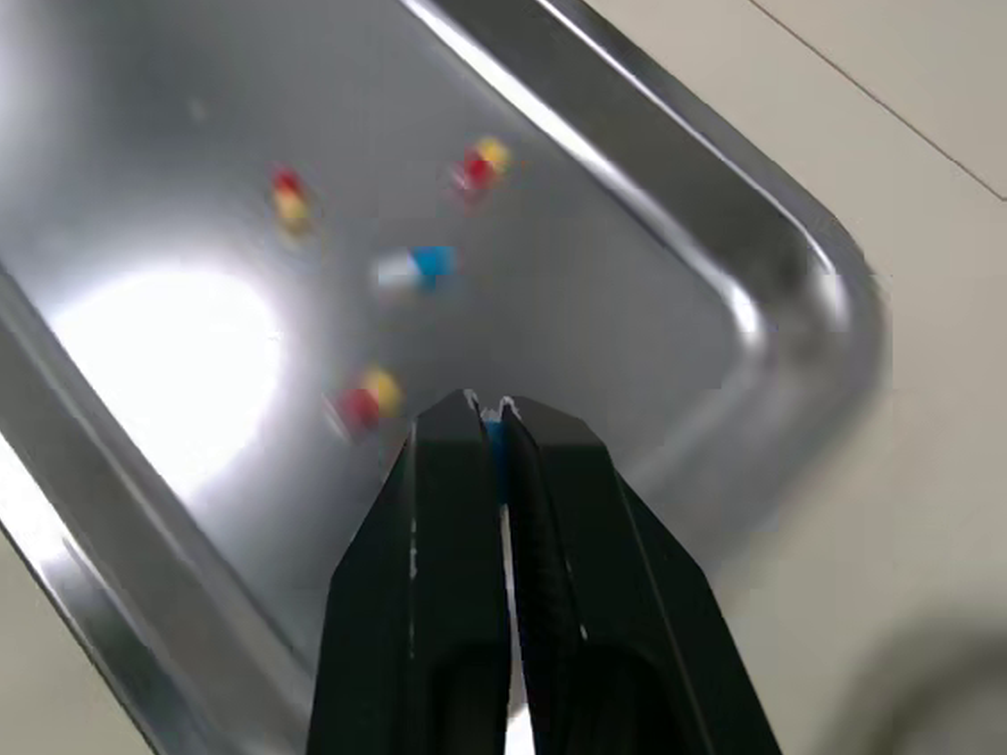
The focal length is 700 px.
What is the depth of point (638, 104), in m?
0.209
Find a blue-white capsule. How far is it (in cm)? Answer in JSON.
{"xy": [413, 270], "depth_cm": 20.4}
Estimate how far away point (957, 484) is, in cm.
19.5
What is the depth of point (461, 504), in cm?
6.9
